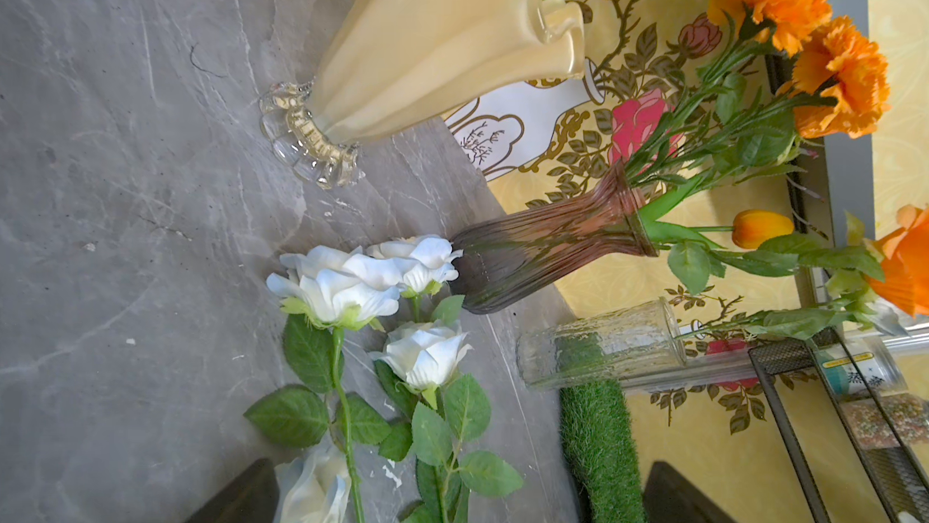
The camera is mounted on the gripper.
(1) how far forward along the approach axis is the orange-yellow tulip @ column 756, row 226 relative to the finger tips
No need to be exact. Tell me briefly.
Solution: 10 inches or so.
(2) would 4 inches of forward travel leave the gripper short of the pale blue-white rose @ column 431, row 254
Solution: yes
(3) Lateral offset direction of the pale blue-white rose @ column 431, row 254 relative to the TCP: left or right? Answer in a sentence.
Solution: I'm going with left.
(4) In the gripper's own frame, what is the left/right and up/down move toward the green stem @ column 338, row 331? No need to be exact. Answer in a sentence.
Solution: In the end effector's frame, pointing the fingers straight at the green stem @ column 338, row 331 calls for a shift of 3 inches left and 3 inches down.
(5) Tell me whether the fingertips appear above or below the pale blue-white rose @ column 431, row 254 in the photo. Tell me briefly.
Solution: The fingertips appear below the pale blue-white rose @ column 431, row 254 in the photo.
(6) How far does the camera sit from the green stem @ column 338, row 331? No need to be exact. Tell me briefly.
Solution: 11 inches.
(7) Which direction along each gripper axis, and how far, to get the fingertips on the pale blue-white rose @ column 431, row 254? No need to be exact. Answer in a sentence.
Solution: It's 1 inch left, 2 inches down and 9 inches forward in the gripper's frame.
